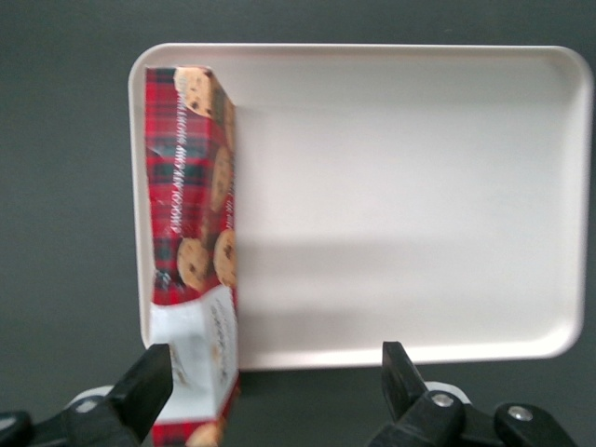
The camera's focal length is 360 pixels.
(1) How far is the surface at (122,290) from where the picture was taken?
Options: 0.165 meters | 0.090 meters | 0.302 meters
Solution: 0.302 meters
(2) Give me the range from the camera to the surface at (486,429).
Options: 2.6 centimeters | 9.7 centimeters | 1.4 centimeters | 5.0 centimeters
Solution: 9.7 centimeters
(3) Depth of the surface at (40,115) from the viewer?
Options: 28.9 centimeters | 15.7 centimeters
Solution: 28.9 centimeters
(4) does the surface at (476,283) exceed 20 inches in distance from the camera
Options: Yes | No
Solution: No
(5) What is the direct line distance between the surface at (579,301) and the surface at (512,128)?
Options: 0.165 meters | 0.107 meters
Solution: 0.165 meters
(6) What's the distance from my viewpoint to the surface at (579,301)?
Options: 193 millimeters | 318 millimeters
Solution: 318 millimeters
